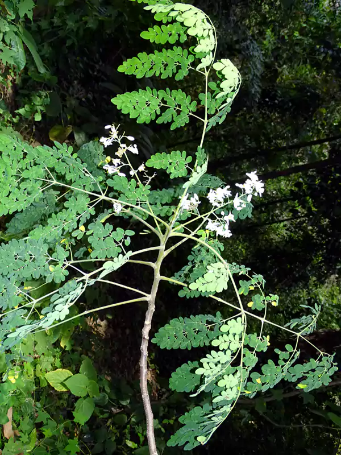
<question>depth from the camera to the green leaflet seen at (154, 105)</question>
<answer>76.8cm</answer>
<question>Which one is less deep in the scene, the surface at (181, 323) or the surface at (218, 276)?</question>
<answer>The surface at (218, 276)</answer>
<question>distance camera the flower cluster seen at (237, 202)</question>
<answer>83.0cm</answer>
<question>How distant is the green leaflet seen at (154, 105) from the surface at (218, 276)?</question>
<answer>24.3cm</answer>
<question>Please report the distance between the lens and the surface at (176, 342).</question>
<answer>90.0cm</answer>
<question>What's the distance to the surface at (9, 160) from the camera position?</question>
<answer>76.9cm</answer>
